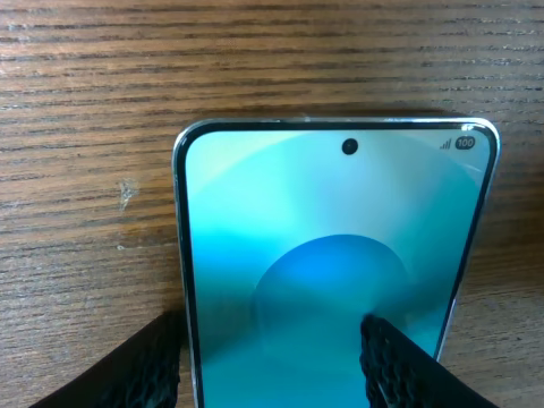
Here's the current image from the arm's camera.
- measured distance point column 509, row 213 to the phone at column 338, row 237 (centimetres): 5.3
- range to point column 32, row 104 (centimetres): 7.0
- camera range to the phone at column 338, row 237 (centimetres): 8.2
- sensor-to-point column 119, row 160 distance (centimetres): 7.6
